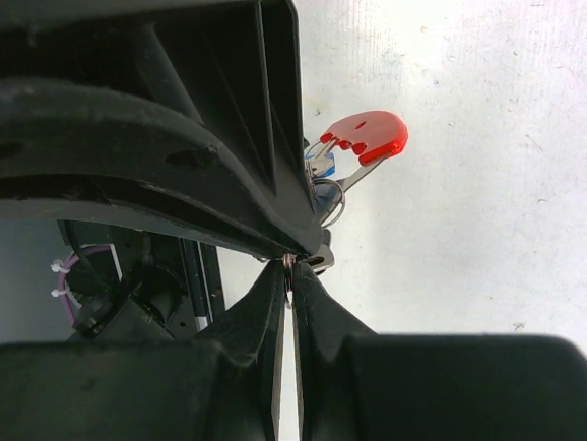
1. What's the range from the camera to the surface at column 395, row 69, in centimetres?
32.9 centimetres or so.
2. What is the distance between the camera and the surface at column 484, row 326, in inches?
About 16.9 inches from the camera.
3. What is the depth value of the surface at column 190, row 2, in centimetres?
6.4 centimetres or so.
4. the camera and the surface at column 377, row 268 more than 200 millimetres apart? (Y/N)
Y.
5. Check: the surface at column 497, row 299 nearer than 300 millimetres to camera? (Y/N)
N.
